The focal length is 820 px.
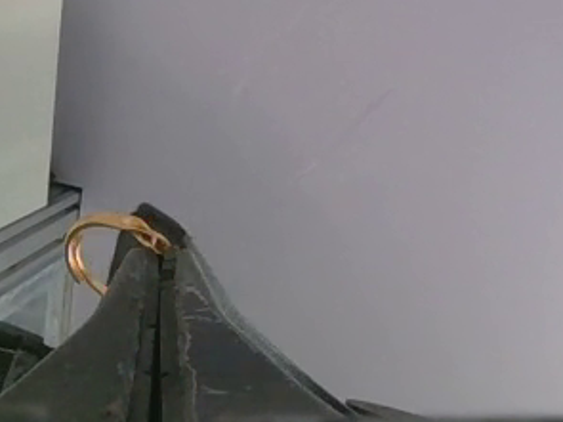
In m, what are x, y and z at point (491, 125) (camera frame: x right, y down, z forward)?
(0.180, -0.076, 0.745)

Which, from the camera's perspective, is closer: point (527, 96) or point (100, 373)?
point (100, 373)

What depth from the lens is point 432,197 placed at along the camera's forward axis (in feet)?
2.542

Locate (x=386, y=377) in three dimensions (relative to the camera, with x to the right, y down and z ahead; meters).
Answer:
(0.099, 0.162, 0.839)

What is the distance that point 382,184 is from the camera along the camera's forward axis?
0.782 m

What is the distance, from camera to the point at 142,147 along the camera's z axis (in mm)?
825

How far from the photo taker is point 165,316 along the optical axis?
0.106 m

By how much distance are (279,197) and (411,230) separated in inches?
4.99

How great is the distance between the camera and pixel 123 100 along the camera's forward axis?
81.5 centimetres

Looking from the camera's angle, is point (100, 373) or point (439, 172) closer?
point (100, 373)

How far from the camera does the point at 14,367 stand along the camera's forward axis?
524 millimetres

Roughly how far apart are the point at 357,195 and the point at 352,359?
17.0 cm

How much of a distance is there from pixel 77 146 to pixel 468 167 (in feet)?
1.276

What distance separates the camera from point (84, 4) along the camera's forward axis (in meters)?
0.794

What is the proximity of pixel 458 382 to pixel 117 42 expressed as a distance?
1.537ft

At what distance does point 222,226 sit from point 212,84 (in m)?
0.143

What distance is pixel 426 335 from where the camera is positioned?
816 millimetres

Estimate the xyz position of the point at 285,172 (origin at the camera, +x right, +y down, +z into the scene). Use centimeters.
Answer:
(0.1, -3.8, 80.0)

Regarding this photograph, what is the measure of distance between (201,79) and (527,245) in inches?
13.19

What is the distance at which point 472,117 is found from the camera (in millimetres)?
746
